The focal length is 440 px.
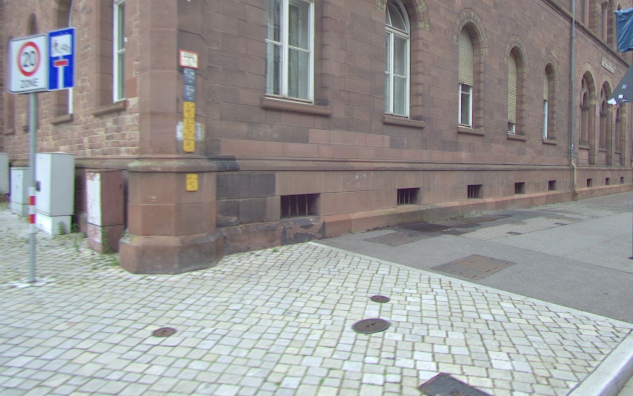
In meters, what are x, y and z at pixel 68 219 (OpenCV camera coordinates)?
(-4.45, 0.36, 8.08)

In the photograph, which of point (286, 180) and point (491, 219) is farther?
point (491, 219)

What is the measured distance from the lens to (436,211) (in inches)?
398

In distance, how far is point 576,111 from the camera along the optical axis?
707 inches

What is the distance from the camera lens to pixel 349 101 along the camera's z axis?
8.16 meters

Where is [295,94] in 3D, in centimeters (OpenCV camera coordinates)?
(-40, -190, 832)

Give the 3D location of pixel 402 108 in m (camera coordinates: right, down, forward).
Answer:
(2.07, -2.07, 10.34)

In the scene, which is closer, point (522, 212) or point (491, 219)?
point (491, 219)

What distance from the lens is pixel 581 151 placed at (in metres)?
19.5

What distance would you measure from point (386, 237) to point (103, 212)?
14.8 feet

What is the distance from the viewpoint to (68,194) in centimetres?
803

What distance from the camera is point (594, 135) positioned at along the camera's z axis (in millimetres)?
20443

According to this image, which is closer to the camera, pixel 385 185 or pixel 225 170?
pixel 225 170

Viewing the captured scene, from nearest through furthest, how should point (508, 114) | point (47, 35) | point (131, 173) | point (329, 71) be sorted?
point (47, 35) < point (131, 173) < point (329, 71) < point (508, 114)

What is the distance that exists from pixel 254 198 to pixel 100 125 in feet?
11.2

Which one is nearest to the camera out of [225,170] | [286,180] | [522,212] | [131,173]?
[131,173]

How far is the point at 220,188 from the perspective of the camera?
6.21 meters

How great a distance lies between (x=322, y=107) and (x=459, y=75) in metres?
5.74

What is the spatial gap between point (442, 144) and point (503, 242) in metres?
3.73

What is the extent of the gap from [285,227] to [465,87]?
8.10 meters

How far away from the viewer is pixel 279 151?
7053 mm

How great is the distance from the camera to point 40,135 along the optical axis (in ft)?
35.7

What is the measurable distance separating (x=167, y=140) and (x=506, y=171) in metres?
10.7
